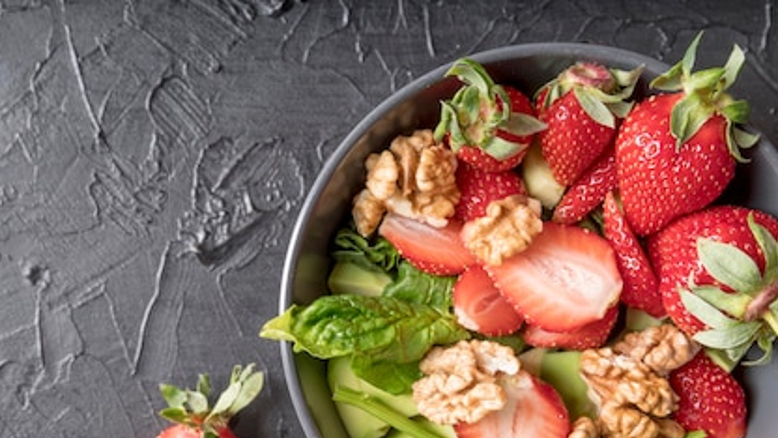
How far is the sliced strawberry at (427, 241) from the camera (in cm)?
49.9
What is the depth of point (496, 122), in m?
0.476
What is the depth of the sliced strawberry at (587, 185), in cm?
49.3
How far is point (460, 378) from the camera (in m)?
0.490
